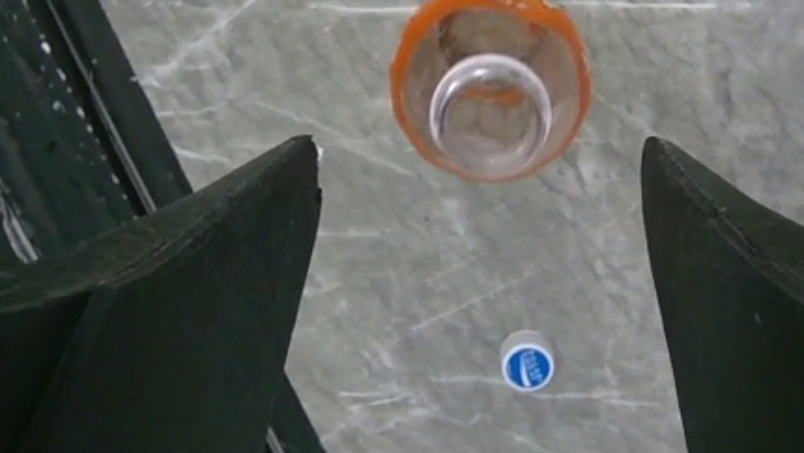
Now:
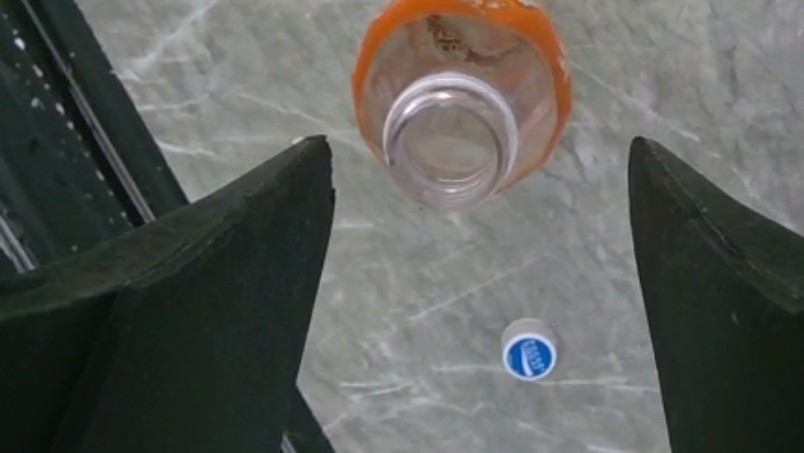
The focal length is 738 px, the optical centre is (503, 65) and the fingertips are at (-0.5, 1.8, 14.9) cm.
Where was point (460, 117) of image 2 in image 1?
[503, 90]
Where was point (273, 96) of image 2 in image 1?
[289, 105]
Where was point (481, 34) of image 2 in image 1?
[512, 28]
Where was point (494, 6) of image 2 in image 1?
[522, 6]
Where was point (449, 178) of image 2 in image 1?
[493, 145]
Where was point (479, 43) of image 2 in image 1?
[511, 36]
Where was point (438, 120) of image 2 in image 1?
[483, 93]
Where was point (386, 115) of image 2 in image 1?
[431, 92]
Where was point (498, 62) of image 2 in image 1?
[529, 53]
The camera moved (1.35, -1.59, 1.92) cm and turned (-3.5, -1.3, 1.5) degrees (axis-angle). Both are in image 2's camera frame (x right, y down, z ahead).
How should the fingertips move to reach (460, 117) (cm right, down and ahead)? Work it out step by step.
In image 1: (503, 90)
Lens distortion: small
With the camera's turn undone = (503, 90) rotated by (3.5, 1.3, -1.5) degrees = (520, 45)
Disparity in y = 45 - 117 = -72 px
Pixels from centre = 45 - 65 = -20 px
Depth = (focal length * move down - pixels from centre * move ahead) / disparity = (738 * (-1.59) - (-20) * 1.92) / (-72) = (-1173.42 - (-38.4)) / (-72) = -1135.02 / (-72) = 15.8 cm
Right of the camera = (x - centre x) * depth / focal length = (460 - 503) * 15.8 / 738 = -0.9 cm
Down from the camera = (y - centre y) * depth / focal length = (117 - 65) * 15.8 / 738 = 1.1 cm
From the fingertips = (right, down, depth) - fingertips = (-0.9, 1.1, 15.8) - (-0.5, 1.8, 14.9) = (-0.4, -0.7, 0.9) cm
Between the fingers? maybe
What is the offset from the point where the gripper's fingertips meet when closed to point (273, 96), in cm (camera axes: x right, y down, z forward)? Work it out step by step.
In image 1: (289, 105)
Lens distortion: small
With the camera's turn undone = (289, 105) rotated by (3.5, 1.3, -1.5) degrees = (308, 65)
Disparity in x = 308 - 273 = 35 px
Pixels from centre = 308 - 503 = -195 px
Depth = (focal length * move right - pixels from centre * move ahead) / disparity = (738 * 1.35 - (-195) * 1.92) / 35 = (996.3 - (-374.4)) / 35 = 1370.7 / 35 = 39.2 cm
Right of the camera = (x - centre x) * depth / focal length = (273 - 503) * 39.2 / 738 = -12.2 cm
Down from the camera = (y - centre y) * depth / focal length = (96 - 65) * 39.2 / 738 = 1.6 cm
From the fingertips = (right, down, depth) - fingertips = (-12.2, 1.6, 39.2) - (-0.5, 1.8, 14.9) = (-11.7, -0.2, 24.3) cm
Between the fingers? no
